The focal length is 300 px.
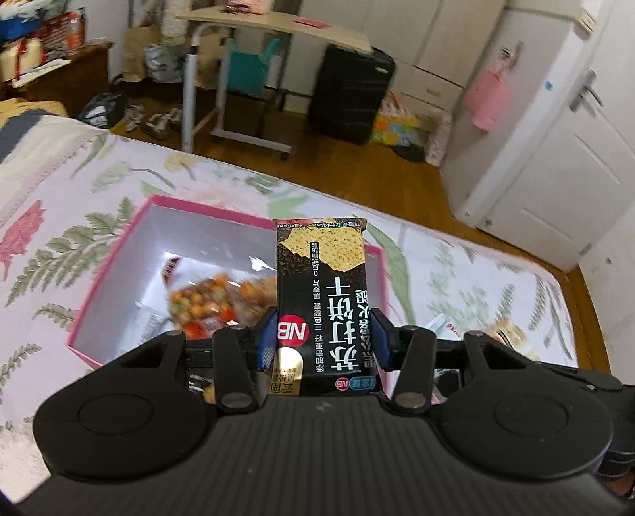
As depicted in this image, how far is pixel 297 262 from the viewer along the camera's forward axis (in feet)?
0.550

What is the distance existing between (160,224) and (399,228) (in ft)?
1.347

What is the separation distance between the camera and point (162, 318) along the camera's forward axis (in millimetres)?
312

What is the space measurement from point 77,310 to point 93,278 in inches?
2.09

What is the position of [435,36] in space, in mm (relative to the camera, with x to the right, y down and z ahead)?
(635, -1167, 1260)

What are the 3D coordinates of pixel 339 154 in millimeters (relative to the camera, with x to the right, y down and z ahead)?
(92, -476, 1503)

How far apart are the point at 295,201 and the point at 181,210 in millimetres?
234

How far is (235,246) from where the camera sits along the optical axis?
0.363 m

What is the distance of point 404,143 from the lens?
1.733 metres

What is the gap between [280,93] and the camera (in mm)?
1523

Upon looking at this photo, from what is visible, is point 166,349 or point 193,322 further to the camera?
point 193,322

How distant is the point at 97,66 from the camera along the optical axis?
0.758m

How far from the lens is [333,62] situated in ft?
4.108

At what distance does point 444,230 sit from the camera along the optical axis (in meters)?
1.346

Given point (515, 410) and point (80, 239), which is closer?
point (515, 410)

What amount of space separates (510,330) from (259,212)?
1.512 feet

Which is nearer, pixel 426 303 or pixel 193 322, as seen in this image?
pixel 193 322

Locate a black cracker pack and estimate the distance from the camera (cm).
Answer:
(322, 286), 16.0 cm
